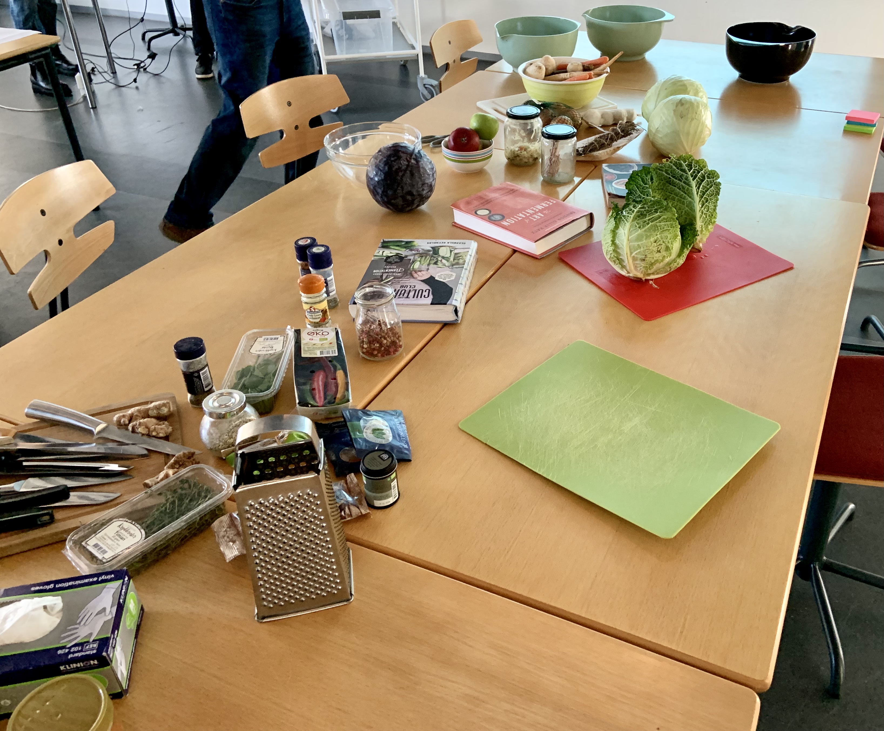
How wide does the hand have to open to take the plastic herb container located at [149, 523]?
Approximately 75 millimetres.
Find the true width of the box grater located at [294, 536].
I'd put it at 105 millimetres.
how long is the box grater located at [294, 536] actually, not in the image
Around 209 millimetres, longest side.
